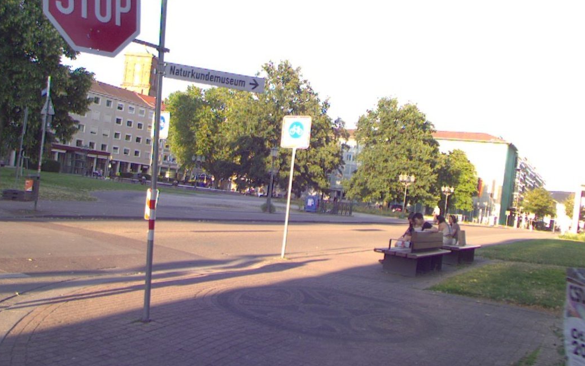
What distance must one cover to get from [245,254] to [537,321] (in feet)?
21.9

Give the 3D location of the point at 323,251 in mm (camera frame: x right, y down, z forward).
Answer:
(814, 1739, 14661)

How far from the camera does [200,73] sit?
18.2ft

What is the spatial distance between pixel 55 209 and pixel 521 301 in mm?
13392

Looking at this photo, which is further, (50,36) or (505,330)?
(50,36)

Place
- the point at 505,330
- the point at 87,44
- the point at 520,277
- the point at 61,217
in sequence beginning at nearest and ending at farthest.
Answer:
the point at 87,44
the point at 505,330
the point at 520,277
the point at 61,217

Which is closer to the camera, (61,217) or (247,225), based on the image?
(61,217)

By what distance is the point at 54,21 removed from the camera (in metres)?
4.63

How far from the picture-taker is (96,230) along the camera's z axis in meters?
13.0

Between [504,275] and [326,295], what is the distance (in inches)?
215

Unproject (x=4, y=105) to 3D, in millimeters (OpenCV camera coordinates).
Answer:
(-11189, -2867, 21411)

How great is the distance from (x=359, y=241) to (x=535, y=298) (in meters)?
11.5

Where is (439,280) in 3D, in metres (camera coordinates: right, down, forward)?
(2.77, 1.80, 10.61)

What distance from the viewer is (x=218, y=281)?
26.8ft

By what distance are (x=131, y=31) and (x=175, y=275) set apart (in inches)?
182

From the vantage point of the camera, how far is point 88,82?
21.8m

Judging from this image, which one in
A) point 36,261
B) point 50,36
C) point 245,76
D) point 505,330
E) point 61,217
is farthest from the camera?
point 50,36

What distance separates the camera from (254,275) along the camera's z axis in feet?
29.7

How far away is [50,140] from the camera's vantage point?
73.8 ft

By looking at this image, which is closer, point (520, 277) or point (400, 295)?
point (400, 295)

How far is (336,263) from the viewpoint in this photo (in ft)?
39.0

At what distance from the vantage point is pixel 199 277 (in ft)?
28.7

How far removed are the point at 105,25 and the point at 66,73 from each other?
56.6 feet
